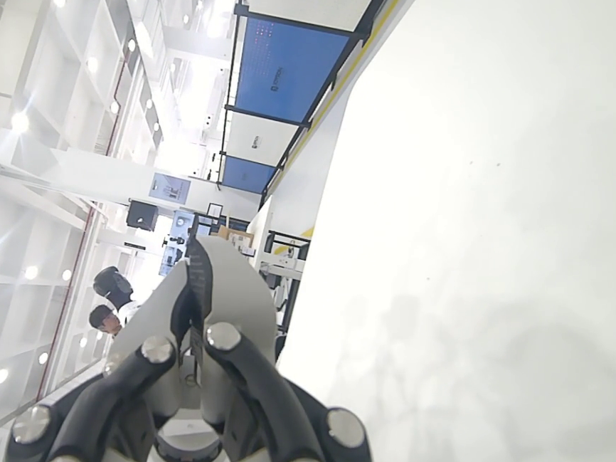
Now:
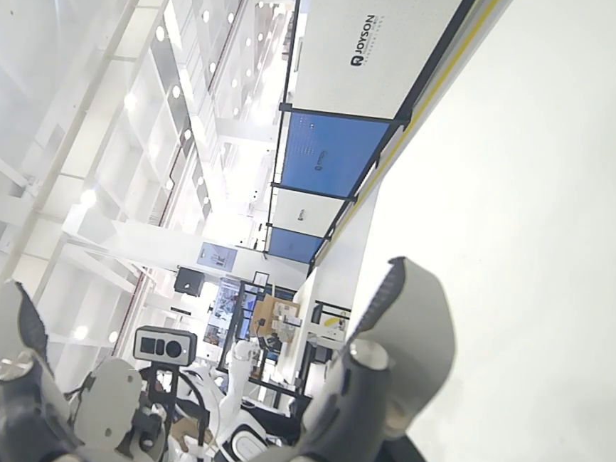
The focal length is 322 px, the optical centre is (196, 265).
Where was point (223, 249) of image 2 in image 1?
[176, 180]
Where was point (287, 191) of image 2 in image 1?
[241, 116]
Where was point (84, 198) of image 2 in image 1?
[14, 121]
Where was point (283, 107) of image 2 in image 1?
[239, 10]
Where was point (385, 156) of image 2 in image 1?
[341, 77]
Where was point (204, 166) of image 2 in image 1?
[152, 86]
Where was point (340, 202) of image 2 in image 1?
[294, 128]
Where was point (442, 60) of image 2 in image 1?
out of view
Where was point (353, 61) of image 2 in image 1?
out of view
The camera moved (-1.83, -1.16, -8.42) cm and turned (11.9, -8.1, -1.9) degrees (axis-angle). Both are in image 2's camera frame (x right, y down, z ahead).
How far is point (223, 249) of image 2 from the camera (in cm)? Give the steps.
In image 1: (176, 180)
Lens distortion: small
Corrected for the turn = (176, 180) rotated by (-11.9, 8.1, 1.9) degrees = (223, 249)
Shift in x = 223 - 223 = 0 px, too small to triangulate
Depth by eye ≈ 630.8 cm
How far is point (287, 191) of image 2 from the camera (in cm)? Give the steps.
In image 1: (241, 116)
Lens distortion: small
Corrected for the turn = (241, 116) rotated by (-11.9, 8.1, 1.9) degrees = (288, 190)
Shift in x = 288 - 287 = 1 px, too small to triangulate
Depth by eye ≈ 415.1 cm
